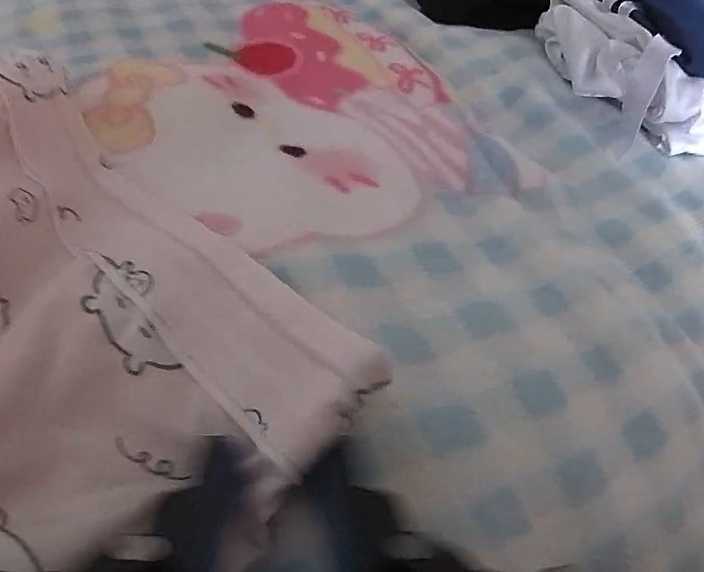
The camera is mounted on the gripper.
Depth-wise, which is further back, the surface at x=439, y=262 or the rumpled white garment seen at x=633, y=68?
rumpled white garment seen at x=633, y=68
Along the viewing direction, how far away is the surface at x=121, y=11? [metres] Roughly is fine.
0.25
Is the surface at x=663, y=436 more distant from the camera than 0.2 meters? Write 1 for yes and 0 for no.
0
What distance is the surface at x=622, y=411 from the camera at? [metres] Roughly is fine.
0.15
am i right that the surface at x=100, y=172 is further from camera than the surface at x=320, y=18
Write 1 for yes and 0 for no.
0
